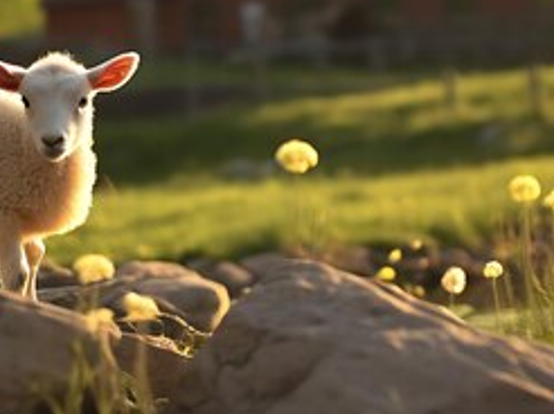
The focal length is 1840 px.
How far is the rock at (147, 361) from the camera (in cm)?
844.5
